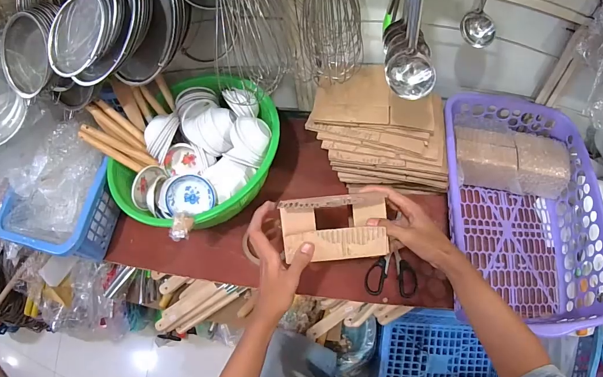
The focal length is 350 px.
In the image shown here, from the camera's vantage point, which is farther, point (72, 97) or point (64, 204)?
point (64, 204)

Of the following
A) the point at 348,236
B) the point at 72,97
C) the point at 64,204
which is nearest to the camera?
the point at 348,236

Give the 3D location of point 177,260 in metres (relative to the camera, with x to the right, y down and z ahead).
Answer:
(-0.254, 0.143, 0.679)

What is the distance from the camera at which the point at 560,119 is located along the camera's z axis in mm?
596

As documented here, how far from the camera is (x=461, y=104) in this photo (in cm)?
64.6

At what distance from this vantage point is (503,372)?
35.2 cm

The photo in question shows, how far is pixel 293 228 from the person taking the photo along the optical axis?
0.44m

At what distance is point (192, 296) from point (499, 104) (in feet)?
3.11

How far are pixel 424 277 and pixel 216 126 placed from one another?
0.47 metres

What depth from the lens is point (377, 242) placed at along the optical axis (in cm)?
43.3

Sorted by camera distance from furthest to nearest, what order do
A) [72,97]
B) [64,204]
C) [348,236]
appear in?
[64,204]
[72,97]
[348,236]

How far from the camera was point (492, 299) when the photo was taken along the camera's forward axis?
37.3 centimetres

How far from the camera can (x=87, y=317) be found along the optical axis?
98.6cm

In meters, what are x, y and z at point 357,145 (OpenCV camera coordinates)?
(0.093, -0.073, 0.584)

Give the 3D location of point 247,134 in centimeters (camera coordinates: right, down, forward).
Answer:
(-9.1, -9.2, 59.1)

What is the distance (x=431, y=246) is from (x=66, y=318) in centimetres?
120.2

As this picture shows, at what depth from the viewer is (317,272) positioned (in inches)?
24.65

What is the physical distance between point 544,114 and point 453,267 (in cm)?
47.7

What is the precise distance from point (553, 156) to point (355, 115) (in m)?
0.42

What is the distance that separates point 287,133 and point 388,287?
40.4 cm

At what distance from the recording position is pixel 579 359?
2.027ft

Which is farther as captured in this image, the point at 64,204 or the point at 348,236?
the point at 64,204

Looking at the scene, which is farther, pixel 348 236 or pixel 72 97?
pixel 72 97
